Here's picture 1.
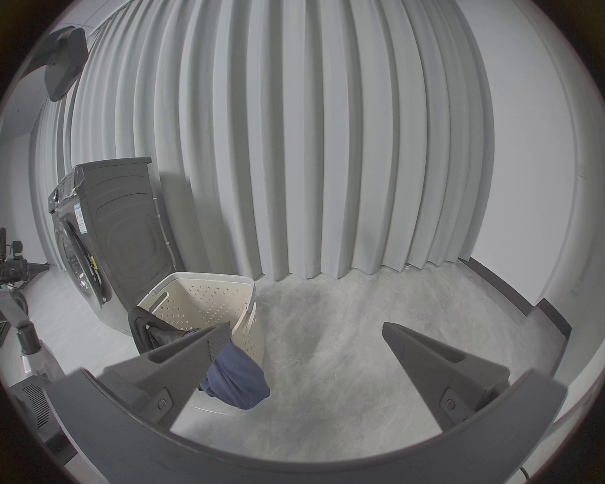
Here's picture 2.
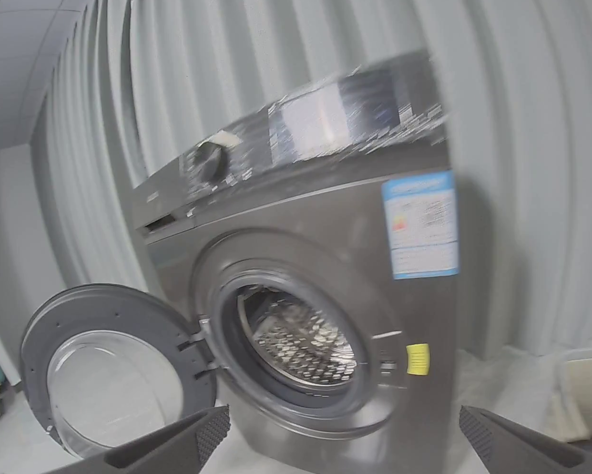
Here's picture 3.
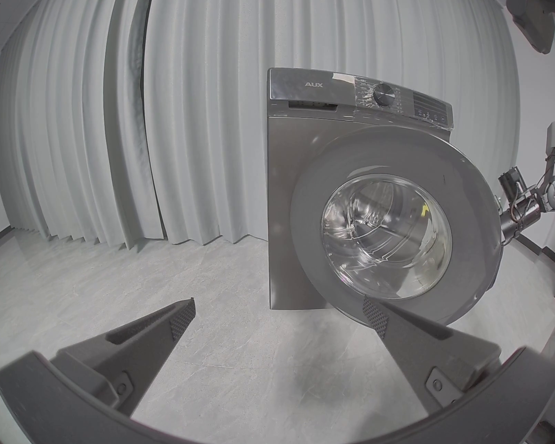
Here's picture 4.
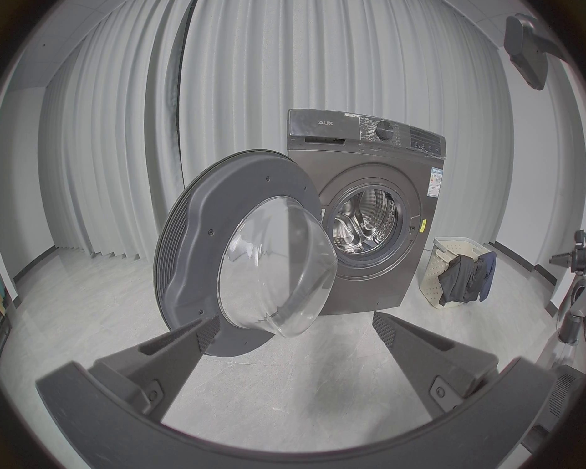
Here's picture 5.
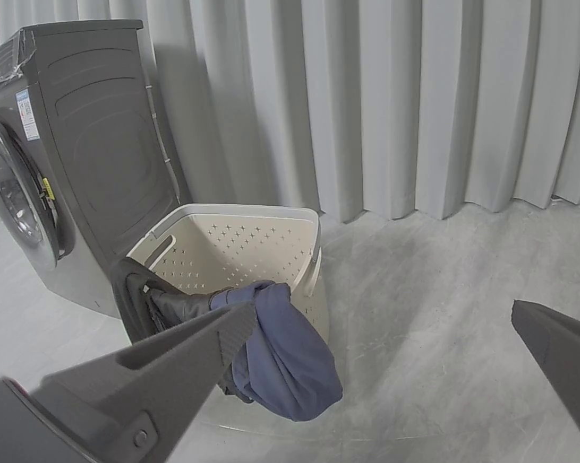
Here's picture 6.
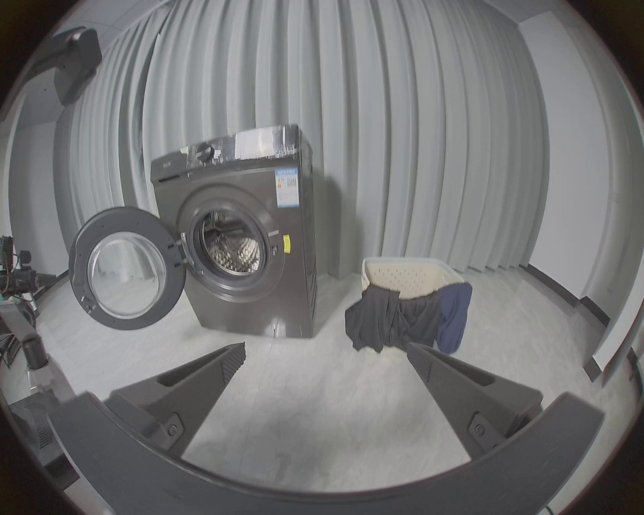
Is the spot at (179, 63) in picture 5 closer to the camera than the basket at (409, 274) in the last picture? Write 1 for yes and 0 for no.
0
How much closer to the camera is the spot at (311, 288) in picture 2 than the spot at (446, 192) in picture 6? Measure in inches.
26.0
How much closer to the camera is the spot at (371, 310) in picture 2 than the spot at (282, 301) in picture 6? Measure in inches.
13.8
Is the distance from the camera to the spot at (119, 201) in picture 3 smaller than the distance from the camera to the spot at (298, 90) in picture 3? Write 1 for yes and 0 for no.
0
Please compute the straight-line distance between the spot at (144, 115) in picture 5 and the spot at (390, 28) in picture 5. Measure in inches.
31.6
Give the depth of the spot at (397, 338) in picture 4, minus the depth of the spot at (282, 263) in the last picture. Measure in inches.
-20.3
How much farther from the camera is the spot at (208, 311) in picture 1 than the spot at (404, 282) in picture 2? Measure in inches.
13.5
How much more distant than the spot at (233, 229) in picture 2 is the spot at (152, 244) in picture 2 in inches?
5.4
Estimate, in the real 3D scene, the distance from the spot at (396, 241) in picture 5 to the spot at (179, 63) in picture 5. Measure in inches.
40.5
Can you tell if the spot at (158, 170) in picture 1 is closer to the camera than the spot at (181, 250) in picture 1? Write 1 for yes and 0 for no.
1
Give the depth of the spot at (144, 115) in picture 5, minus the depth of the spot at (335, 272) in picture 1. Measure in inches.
-8.6
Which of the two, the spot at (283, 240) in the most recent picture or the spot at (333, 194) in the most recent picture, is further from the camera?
spot at (333, 194) in the most recent picture
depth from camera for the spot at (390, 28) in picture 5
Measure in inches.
24.9
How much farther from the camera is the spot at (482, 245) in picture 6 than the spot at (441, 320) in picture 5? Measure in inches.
18.3
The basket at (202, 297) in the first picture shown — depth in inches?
22.7
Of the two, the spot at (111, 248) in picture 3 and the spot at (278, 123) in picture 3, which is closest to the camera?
spot at (278, 123) in picture 3
